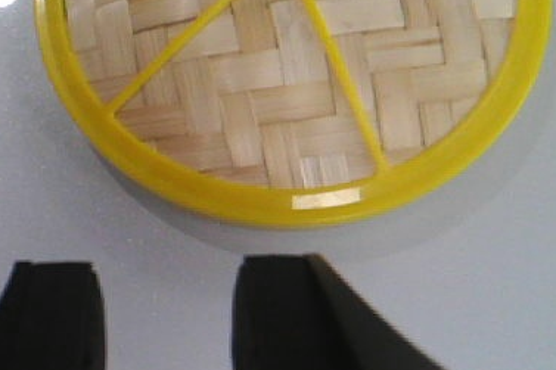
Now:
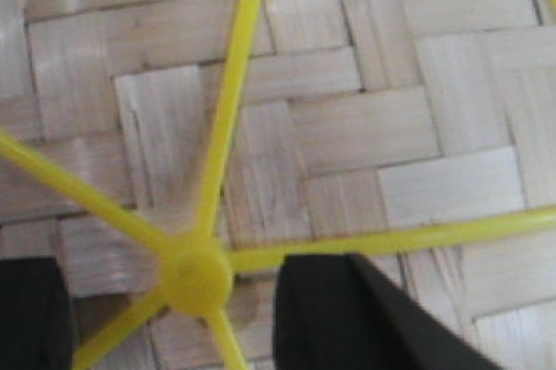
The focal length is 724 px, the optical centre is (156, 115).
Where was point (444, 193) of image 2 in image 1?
out of view
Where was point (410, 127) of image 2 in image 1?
out of view
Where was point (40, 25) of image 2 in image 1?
out of view
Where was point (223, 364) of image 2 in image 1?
out of view
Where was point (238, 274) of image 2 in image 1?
out of view
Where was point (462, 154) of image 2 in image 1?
out of view
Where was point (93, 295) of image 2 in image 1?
out of view
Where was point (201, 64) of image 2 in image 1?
out of view
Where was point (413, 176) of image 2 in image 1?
out of view
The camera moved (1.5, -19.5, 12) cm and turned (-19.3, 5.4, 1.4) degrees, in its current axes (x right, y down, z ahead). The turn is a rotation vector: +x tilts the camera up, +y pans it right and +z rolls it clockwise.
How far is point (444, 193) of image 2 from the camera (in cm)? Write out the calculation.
In image 1: out of view, so can't triangulate
Depth ≈ 15.1 cm
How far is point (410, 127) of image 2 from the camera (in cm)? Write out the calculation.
In image 1: out of view, so can't triangulate
Depth ≈ 15.2 cm
